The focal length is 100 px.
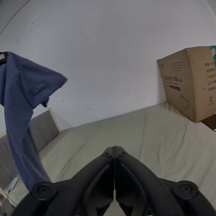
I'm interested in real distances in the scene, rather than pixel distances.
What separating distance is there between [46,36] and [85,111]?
1.221m

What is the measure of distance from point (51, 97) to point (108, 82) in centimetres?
83.1

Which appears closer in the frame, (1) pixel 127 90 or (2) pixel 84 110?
(1) pixel 127 90

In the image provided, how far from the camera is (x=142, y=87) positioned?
3.580 feet

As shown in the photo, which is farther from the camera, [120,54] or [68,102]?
[68,102]

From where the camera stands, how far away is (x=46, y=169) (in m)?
0.595

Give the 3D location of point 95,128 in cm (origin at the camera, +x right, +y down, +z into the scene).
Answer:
(-13.8, 22.1, 106.8)

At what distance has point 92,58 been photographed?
3.531 feet

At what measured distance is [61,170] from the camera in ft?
1.838

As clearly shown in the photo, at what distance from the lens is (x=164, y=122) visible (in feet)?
2.335

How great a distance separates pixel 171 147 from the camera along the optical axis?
0.456m

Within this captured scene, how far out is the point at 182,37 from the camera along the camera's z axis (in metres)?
0.806

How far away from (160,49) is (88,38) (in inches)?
32.83

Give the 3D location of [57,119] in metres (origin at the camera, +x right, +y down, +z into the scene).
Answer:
(-0.752, 0.177, 1.398)

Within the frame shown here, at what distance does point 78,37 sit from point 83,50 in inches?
7.60

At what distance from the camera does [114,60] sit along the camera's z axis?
1.049 metres

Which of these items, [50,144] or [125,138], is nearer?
[125,138]

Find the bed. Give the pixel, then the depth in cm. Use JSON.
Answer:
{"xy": [155, 136], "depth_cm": 60.8}
